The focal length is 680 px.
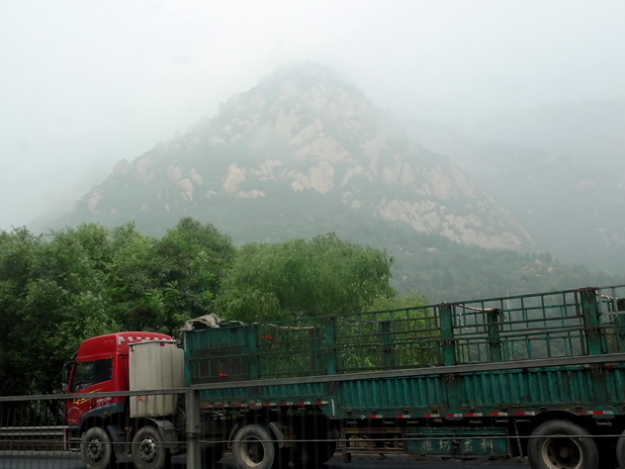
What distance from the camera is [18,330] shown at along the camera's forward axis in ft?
85.0

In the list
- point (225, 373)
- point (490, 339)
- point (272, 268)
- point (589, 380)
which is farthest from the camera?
point (272, 268)

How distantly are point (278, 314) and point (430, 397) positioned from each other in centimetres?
1899

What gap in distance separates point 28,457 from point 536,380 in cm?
858

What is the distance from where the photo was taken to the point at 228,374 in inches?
604

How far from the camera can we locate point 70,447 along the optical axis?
14.4 feet

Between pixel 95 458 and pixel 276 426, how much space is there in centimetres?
125

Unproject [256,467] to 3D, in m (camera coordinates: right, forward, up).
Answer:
(-0.29, 3.45, -1.19)

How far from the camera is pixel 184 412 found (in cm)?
432

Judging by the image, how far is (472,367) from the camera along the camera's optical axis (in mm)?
3217

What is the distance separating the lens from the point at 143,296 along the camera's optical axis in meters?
34.4

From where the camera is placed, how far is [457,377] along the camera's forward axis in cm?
1164

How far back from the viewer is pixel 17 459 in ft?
15.0

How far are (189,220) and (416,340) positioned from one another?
143ft

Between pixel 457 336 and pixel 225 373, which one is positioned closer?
pixel 457 336

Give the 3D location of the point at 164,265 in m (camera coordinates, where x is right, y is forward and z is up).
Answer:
(-7.97, 36.07, -1.70)

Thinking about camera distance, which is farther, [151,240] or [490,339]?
[151,240]

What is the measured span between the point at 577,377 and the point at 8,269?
863 inches

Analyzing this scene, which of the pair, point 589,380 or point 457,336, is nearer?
point 589,380

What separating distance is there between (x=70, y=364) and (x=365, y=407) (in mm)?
9136

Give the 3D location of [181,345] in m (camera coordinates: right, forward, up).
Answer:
(-3.44, 17.57, -2.92)

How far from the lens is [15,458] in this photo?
4.59 meters

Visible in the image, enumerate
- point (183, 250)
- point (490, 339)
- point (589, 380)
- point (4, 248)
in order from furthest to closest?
point (183, 250) > point (4, 248) > point (490, 339) > point (589, 380)
